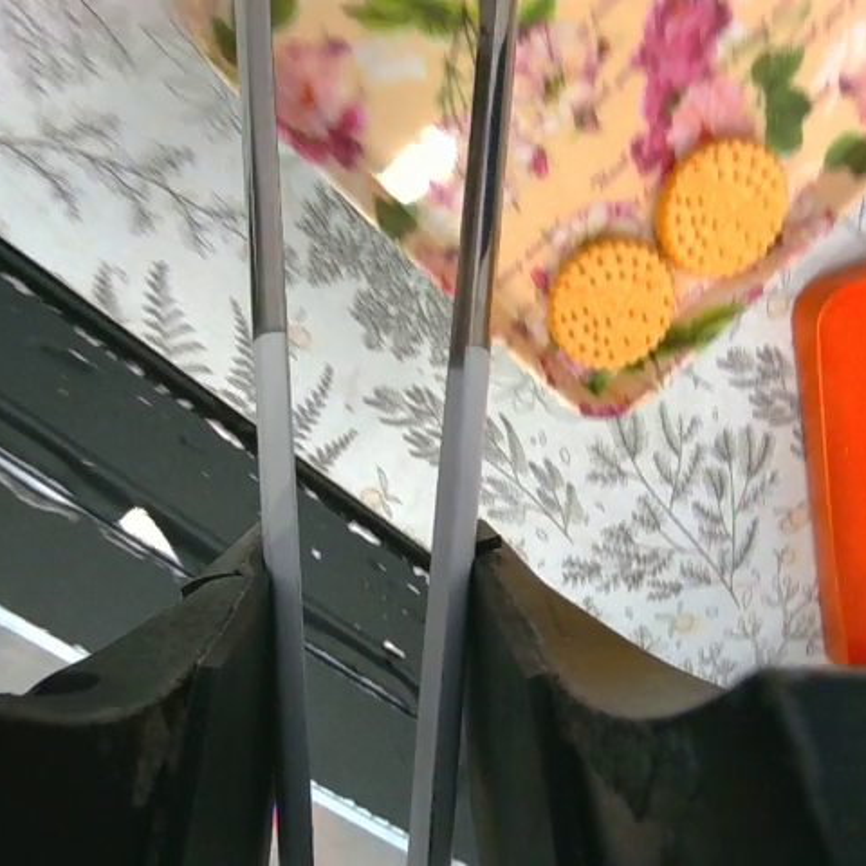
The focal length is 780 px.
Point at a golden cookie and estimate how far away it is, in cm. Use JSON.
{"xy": [724, 202], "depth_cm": 27.5}
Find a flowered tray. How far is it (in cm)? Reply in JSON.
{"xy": [830, 80], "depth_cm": 27.3}
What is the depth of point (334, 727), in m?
0.359
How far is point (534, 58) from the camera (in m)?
0.263
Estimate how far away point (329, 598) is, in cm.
33.8
